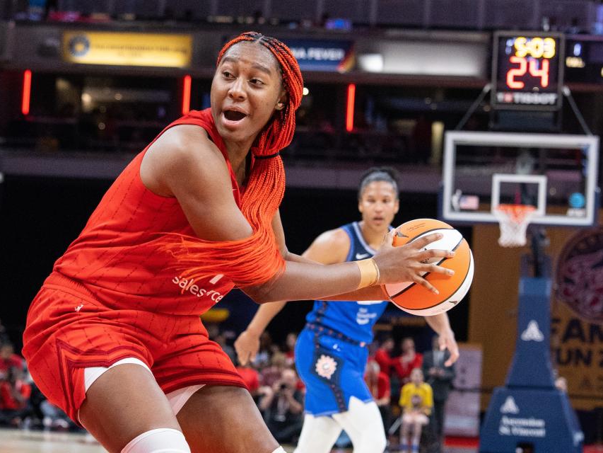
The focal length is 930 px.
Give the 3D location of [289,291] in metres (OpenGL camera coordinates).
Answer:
(-0.04, -0.21, -3.05)

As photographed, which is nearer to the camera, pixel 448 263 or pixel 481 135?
pixel 448 263

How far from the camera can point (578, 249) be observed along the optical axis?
17.0 meters

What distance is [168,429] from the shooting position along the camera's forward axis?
276cm

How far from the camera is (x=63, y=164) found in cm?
1834

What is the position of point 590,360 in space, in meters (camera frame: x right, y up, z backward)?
(5.23, -2.42, -16.72)

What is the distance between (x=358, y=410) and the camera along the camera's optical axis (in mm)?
5528

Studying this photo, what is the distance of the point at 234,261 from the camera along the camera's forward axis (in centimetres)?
292

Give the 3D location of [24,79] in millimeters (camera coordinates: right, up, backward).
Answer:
(-6140, 3251, -20634)

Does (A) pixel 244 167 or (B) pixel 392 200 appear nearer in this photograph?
(A) pixel 244 167

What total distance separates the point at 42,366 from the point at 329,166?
15.4m

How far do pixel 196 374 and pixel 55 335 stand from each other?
1.77ft

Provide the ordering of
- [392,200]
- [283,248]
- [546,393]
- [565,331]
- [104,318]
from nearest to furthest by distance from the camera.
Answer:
[104,318] → [283,248] → [392,200] → [546,393] → [565,331]

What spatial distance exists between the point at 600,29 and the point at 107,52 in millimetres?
10082

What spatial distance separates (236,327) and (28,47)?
23.5ft

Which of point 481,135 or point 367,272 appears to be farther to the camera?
point 481,135

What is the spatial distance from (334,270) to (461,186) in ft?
28.2

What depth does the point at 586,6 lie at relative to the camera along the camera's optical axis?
753 inches

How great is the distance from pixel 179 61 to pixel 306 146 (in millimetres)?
3121

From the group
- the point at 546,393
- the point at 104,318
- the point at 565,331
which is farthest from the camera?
the point at 565,331

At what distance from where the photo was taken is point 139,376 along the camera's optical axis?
282cm

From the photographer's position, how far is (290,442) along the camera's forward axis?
492 inches

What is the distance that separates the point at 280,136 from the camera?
327 centimetres
